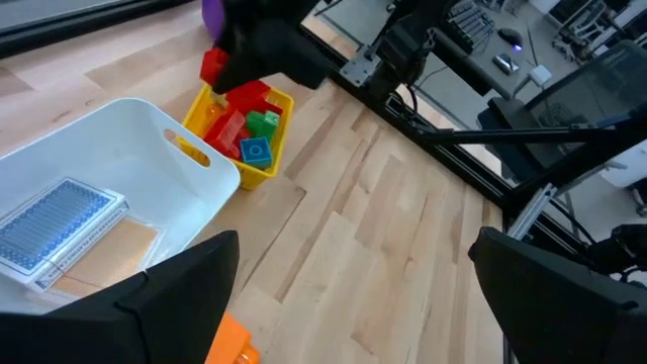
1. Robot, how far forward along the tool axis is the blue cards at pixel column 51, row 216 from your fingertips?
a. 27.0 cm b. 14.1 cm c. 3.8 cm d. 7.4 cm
b.
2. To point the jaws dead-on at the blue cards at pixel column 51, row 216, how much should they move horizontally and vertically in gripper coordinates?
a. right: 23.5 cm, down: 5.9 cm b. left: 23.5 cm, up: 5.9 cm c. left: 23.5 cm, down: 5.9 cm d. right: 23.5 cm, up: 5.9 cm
c.
